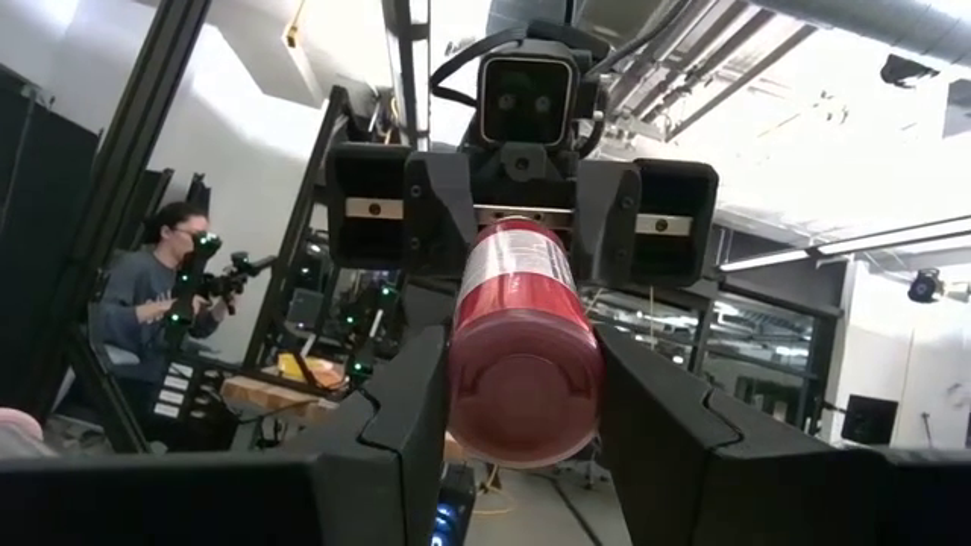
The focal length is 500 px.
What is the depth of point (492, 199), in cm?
24.0
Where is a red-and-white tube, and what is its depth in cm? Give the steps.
Position in the image: (524, 354)
Edge pixels: (451, 343), (595, 343)
Size in pixels = 595 − 451 = 144 px
Physical size ≈ 2.7 cm
Distance from the camera = focal length × physical size / size in pixels = 500 × 2.7 / 144 = 9.4 cm
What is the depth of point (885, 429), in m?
3.396
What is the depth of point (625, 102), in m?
3.528
